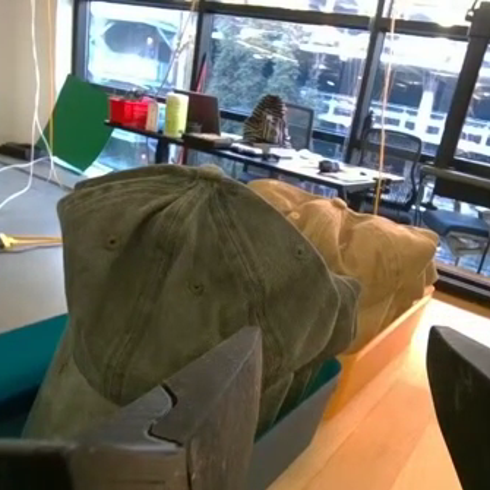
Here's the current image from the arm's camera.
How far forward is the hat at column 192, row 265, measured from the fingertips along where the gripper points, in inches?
5.8

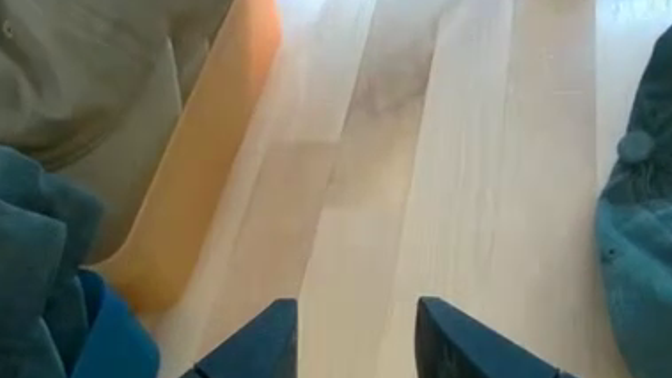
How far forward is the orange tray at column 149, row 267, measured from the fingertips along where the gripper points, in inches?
6.6

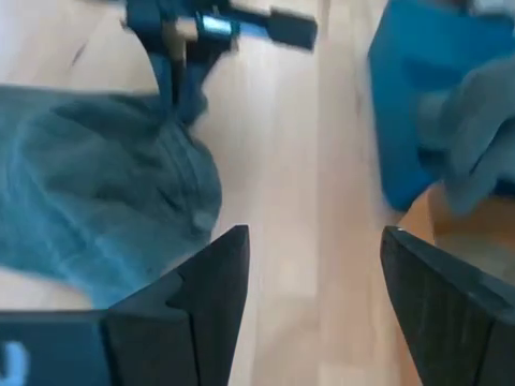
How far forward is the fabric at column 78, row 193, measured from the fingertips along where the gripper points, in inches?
4.2

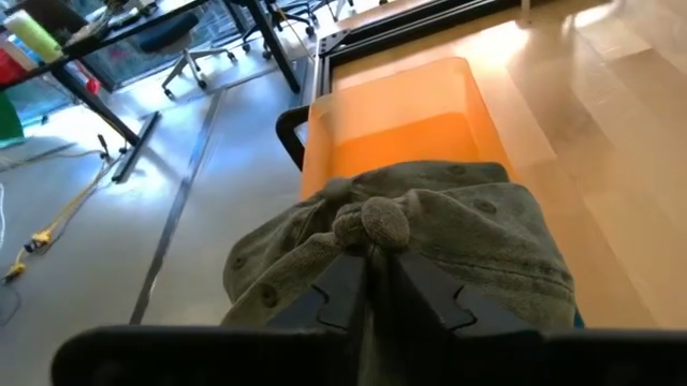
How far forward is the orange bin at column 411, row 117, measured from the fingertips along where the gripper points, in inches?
13.5

